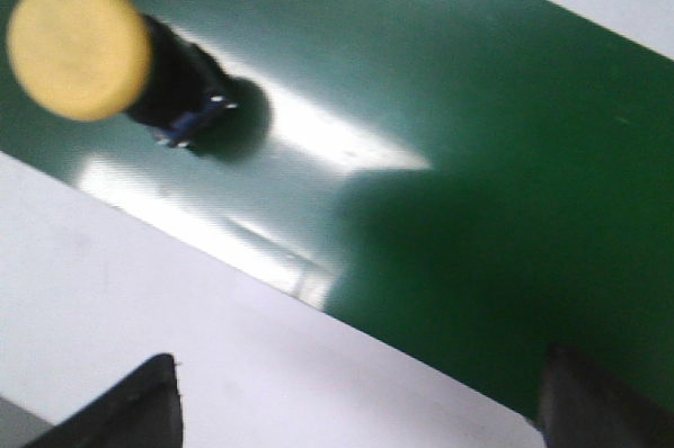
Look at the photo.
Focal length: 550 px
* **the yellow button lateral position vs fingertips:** Left by 6.6 centimeters.
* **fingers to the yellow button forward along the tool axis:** 3.6 centimeters.
